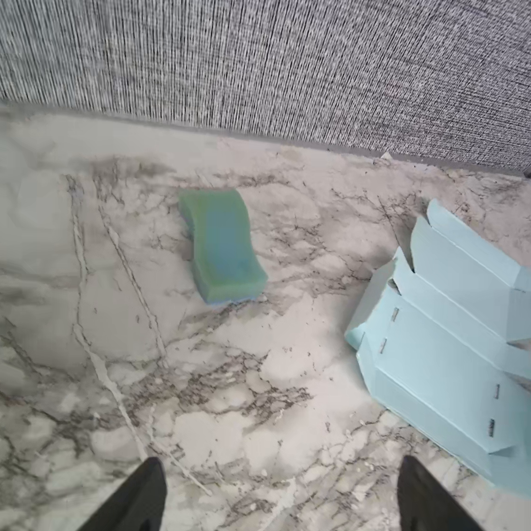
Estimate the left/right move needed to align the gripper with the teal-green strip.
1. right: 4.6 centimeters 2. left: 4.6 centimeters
2. left: 4.6 centimeters
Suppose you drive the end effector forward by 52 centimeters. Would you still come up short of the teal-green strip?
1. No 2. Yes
1. No
